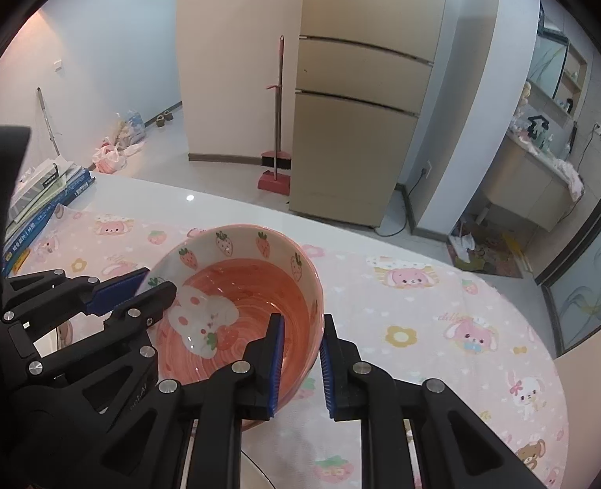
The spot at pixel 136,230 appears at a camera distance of 0.28 metres.
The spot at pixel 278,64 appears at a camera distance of 1.10 metres.
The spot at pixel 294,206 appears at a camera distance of 1.32 metres.
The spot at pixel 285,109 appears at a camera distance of 1.15 metres.
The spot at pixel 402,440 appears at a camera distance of 0.04 metres.
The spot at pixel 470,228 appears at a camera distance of 1.47 metres.
